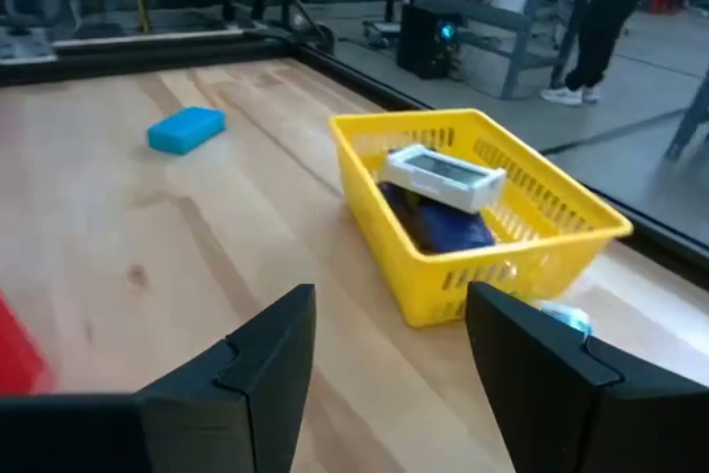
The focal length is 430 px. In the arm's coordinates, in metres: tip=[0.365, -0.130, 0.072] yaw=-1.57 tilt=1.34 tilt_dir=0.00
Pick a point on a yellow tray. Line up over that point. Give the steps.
Yellow tray: at (553, 224)
Going straight down, the gripper lands: below the image
Offset right in the image: about 0.096 m
Offset up in the image: about 0.119 m
Image right, in the arm's axes = (cos(yaw), sin(yaw)) = (cos(-1.57), sin(-1.57)) = (0.001, -1.000)
Image up, in the arm's axes = (-sin(yaw), cos(yaw)) = (1.000, 0.001)
Move = offset right * image right + offset up * image up = 0.096 * (0.001, -1.000) + 0.119 * (1.000, 0.001) = (0.119, -0.096) m
Target = tip + move = (0.365, -0.130) + (0.119, -0.096) = (0.484, -0.226) m
Length of the move = sqrt(0.119^2 + (-0.096)^2) = 0.153 m
Lined up before moving (within 0.02 m)? 0.153 >= 0.02, so no
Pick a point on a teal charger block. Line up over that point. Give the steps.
Teal charger block: at (192, 126)
Going straight down, the gripper lands: below the image
Offset right in the image: about -0.152 m
Offset up in the image: about 0.263 m
Image right, in the arm's axes = (cos(yaw), sin(yaw)) = (cos(-1.57), sin(-1.57)) = (0.001, -1.000)
Image up, in the arm's axes = (-sin(yaw), cos(yaw)) = (1.000, 0.001)
Move = offset right * image right + offset up * image up = -0.152 * (0.001, -1.000) + 0.263 * (1.000, 0.001) = (0.263, 0.152) m
Target = tip + move = (0.365, -0.130) + (0.263, 0.152) = (0.628, 0.022) m
Length of the move = sqrt(0.263^2 + 0.152^2) = 0.304 m
Lined up before moving (within 0.02 m)? 0.304 >= 0.02, so no
